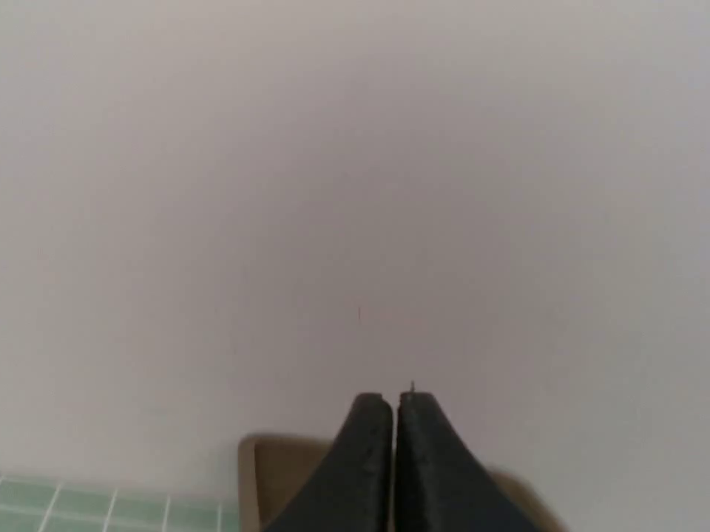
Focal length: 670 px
[request] How far does the surface at (295,114) lie from the point of view of this shot?
a: 55.7 cm
b: 30.2 cm
c: 102.4 cm
d: 188.5 cm
[reply] a
[request] What depth would a depth sensor at the camera report for the surface at (317,199)?
a: 58.1 cm
b: 38.7 cm
[reply] a
[request] Is it the case that the surface at (506,298) lies farther from the camera than the surface at (308,50)?
a: No
b: Yes
[reply] b
[request] How far from the camera would you say the surface at (222,294) is?
a: 59.7 cm
b: 41.4 cm
[reply] a
[request] For this image, determine the depth of the surface at (31,42).
a: 29.9 cm
b: 88.1 cm
c: 151.4 cm
d: 51.3 cm
[reply] d
